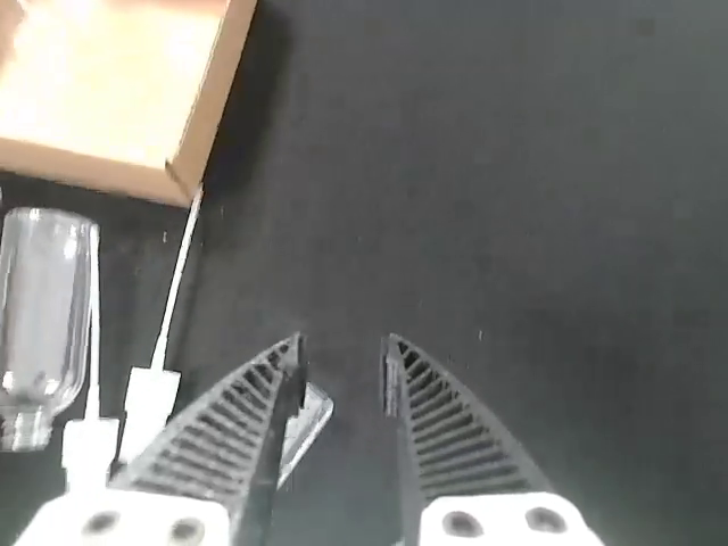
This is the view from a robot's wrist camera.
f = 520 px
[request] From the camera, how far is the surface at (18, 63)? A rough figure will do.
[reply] 30 cm.
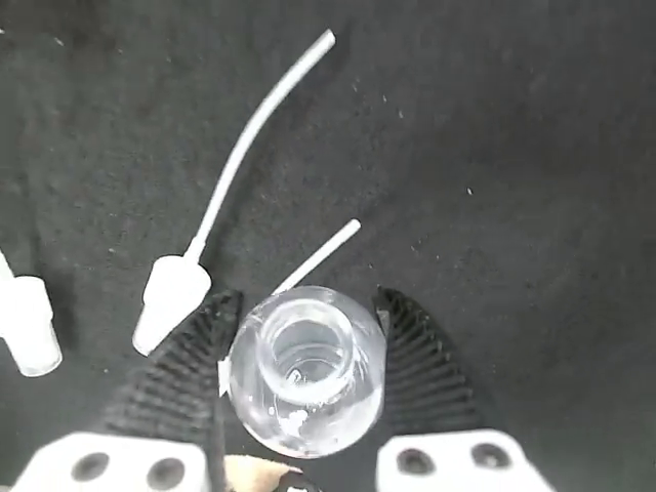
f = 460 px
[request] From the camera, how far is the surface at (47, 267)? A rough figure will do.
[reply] 20 cm.
